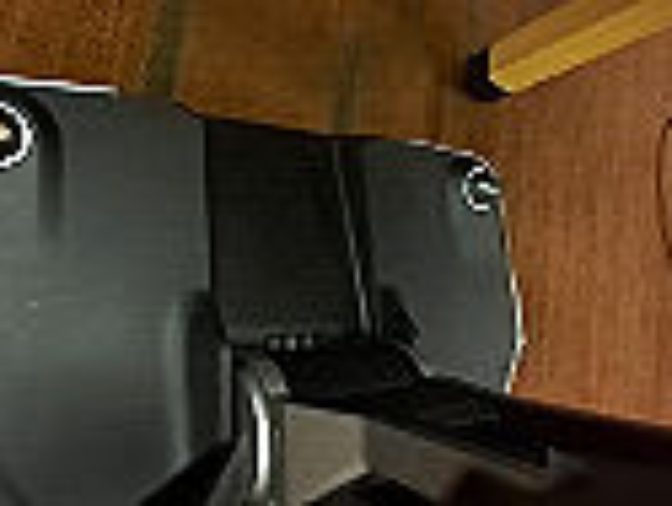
**Question:** Please compare the spot at (362, 56) and the darker recessed panel at (282, 234) and say which is nearer to the camera.
**Answer:** The darker recessed panel at (282, 234)

**Question:** Please compare the spot at (637, 94) and the spot at (94, 304) and say which is nearer to the camera.
**Answer:** The spot at (94, 304)

**Question:** Please compare the spot at (255, 433) and the spot at (153, 180) and say which is nearer to the camera.
**Answer:** The spot at (255, 433)

